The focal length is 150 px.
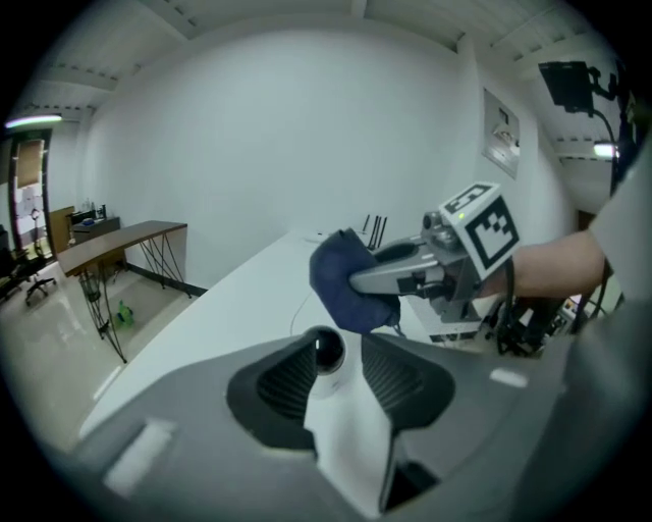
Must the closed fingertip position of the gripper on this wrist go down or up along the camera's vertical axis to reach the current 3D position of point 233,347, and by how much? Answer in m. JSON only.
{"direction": "down", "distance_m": 0.111}

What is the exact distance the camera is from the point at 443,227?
0.477ft

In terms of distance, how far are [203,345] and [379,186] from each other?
43.42 inches

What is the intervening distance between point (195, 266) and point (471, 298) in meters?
1.704

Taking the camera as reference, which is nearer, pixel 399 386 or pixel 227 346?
pixel 399 386

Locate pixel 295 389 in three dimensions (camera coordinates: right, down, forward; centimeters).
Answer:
(-2.2, 8.1, 7.7)

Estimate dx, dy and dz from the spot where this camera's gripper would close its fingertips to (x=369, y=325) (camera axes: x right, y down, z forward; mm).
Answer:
(38, 28, 66)

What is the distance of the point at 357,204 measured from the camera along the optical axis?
97.5 cm

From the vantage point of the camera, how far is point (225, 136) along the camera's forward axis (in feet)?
2.535

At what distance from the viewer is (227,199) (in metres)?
0.941

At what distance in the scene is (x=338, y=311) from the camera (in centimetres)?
18.5

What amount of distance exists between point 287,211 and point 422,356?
105.5 cm

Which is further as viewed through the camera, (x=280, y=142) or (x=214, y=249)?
(x=214, y=249)

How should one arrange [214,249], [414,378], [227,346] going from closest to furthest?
[414,378], [227,346], [214,249]

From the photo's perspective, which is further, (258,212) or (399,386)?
(258,212)

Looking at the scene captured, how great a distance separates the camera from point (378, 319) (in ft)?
0.568

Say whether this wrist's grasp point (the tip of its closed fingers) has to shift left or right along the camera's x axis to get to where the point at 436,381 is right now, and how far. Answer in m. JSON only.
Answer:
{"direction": "right", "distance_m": 0.038}

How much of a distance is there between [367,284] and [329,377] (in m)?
0.127

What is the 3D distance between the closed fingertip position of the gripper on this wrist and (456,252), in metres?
0.128

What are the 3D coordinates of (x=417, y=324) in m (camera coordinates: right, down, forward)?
(0.232, 0.178, 0.367)

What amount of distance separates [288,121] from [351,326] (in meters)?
1.170

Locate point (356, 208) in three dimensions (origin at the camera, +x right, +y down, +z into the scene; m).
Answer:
(0.162, -0.339, 0.985)

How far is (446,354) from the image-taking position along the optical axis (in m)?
0.063

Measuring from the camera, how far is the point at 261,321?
1.014 feet

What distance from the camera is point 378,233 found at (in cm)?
83.6

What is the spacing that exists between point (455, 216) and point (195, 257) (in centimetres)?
163.9

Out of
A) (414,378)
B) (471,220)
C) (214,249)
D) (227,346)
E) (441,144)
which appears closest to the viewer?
(414,378)
